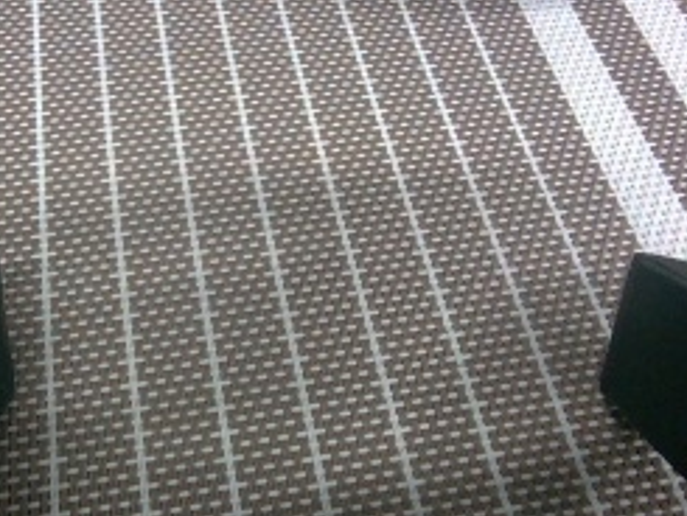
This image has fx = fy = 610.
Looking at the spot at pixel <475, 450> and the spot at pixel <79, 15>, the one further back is the spot at pixel <79, 15>.
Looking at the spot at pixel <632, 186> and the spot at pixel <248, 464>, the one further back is the spot at pixel <632, 186>.
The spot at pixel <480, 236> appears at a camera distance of 11.0 centimetres.
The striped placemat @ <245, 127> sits 11.2 centimetres from the camera.
